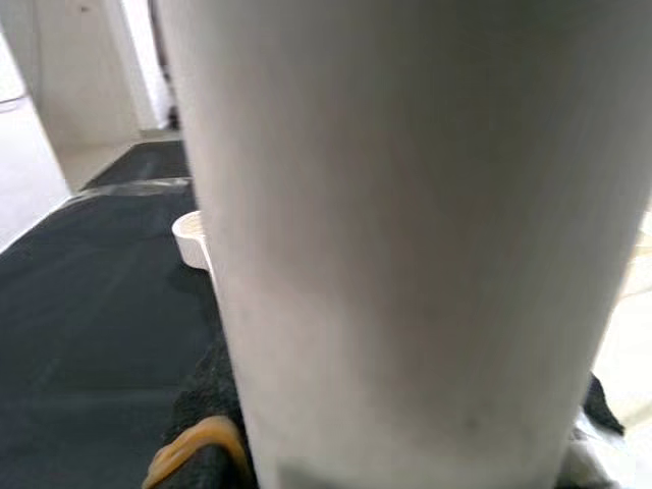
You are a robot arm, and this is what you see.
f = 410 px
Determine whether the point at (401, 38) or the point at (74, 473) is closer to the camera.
point at (401, 38)
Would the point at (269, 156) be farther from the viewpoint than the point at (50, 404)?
no
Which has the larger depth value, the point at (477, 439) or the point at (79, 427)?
point at (79, 427)
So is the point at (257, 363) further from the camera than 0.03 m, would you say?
yes
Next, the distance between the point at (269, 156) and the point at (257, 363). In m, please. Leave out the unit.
0.031
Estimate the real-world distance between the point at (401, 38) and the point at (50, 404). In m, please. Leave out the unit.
0.309
